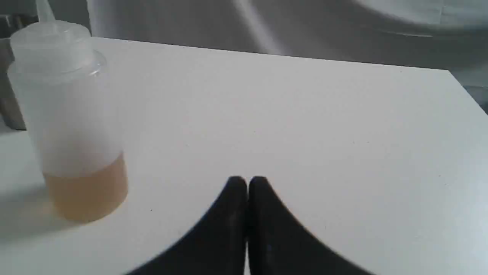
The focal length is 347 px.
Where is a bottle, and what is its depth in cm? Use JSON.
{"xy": [72, 126], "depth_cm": 27.2}
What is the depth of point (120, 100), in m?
0.508
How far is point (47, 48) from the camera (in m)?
0.250
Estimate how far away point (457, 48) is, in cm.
126.1
